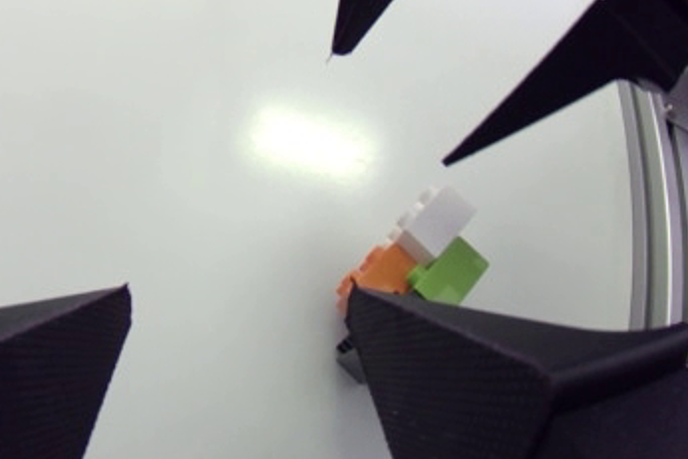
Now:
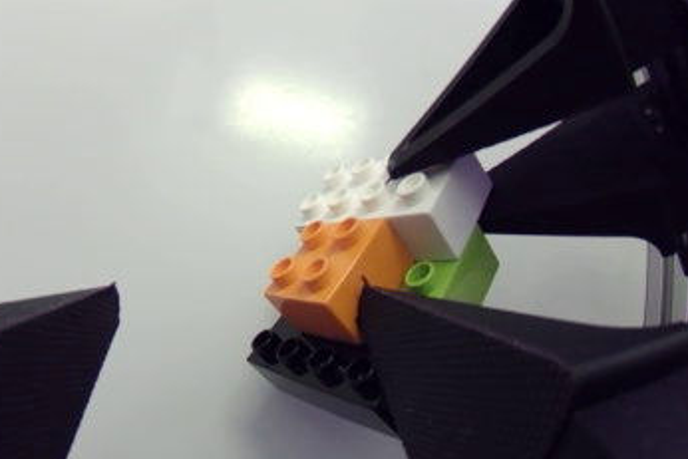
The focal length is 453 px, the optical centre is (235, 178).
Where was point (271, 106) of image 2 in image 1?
[284, 128]
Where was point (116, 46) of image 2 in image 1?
[143, 69]
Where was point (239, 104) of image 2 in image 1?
[253, 125]
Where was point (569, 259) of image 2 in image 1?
[557, 271]
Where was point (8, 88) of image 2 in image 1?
[43, 104]
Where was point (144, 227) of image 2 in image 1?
[167, 234]
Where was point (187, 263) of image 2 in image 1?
[206, 267]
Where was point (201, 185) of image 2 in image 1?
[220, 198]
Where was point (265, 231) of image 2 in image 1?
[276, 240]
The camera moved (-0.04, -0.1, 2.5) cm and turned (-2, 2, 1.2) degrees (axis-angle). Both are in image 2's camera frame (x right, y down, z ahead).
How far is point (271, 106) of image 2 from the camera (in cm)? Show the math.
Match in image 1: (284, 128)
Lens distortion: small
With the camera's turn undone = (284, 128) rotated by (2, -2, -1.2) degrees = (267, 111)
Parallax in y = 111 - 106 = 5 px, too small to triangulate
Depth ≈ 23.2 cm
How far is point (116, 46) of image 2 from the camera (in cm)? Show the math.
Match in image 1: (143, 69)
Lens distortion: too large to triangulate
Depth ≈ 25.3 cm
